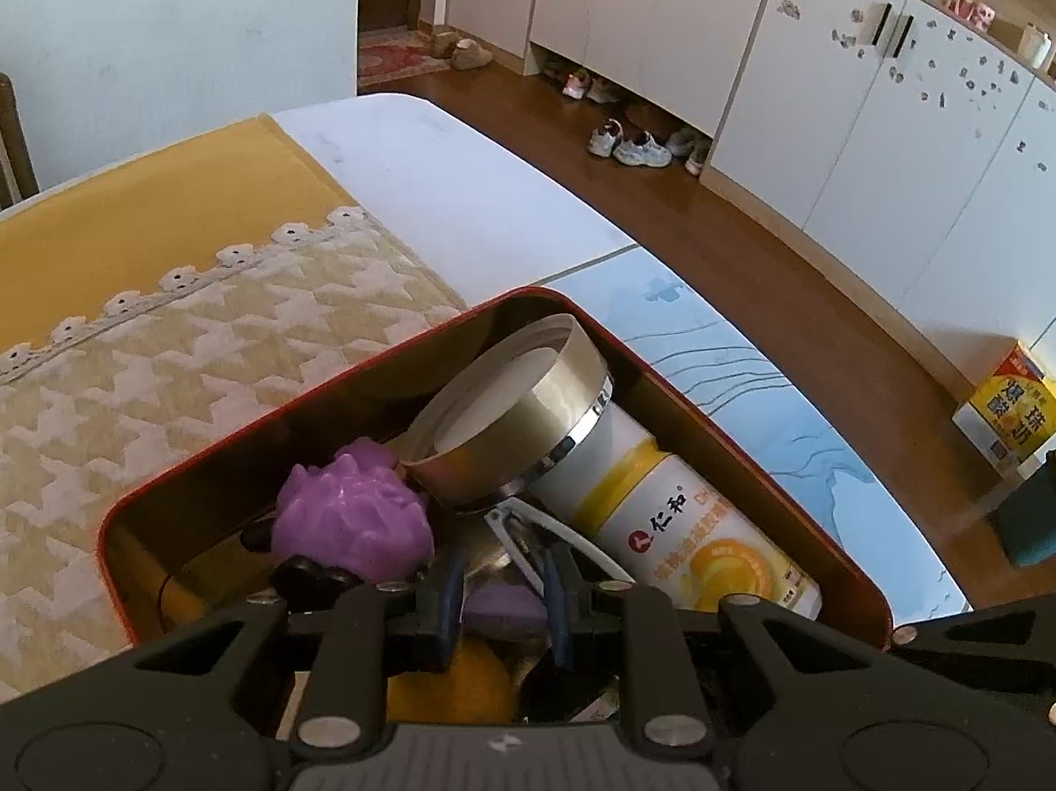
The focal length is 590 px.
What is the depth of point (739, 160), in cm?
170.0
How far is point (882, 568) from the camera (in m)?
0.234
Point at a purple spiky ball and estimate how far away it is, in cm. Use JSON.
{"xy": [352, 516], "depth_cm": 16.2}
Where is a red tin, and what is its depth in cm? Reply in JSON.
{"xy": [732, 465], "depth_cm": 18.4}
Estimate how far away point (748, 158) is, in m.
1.666
